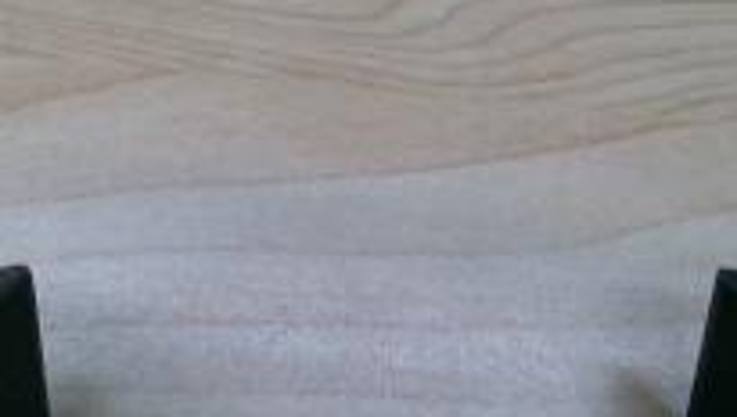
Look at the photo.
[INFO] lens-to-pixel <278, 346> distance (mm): 103
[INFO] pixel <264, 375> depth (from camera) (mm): 101
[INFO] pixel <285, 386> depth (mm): 100
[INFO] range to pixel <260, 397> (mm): 99
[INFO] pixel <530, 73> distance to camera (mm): 133
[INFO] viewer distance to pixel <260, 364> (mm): 102
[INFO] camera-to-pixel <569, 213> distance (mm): 118
